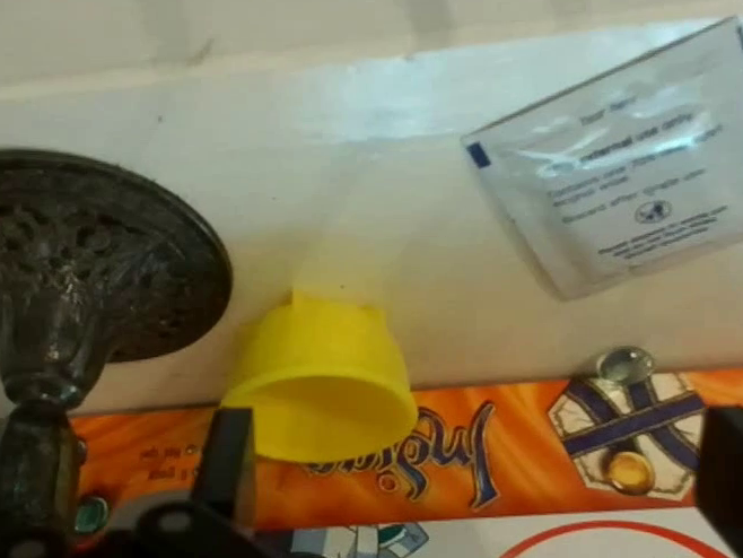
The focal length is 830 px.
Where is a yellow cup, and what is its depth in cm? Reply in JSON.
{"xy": [352, 416], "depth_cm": 25.7}
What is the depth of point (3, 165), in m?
0.199
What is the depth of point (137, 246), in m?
0.217
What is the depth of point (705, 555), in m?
0.240
